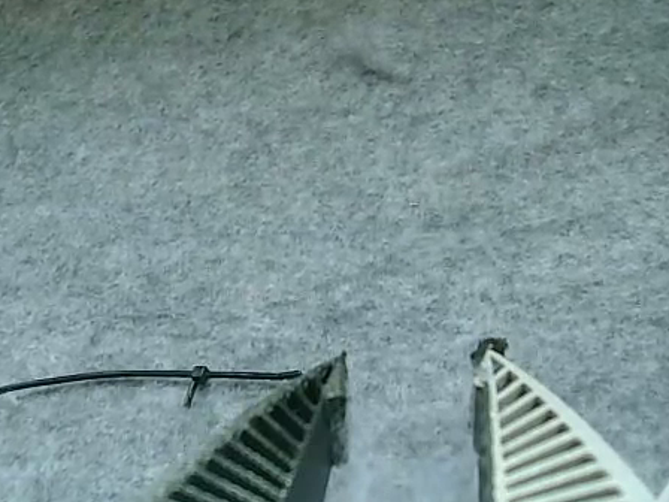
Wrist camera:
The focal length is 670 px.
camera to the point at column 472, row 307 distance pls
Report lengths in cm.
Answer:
20.6
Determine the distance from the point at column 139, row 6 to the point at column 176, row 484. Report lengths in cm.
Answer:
28.9
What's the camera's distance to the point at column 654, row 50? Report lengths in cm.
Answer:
23.8
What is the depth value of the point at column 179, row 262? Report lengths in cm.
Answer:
24.7
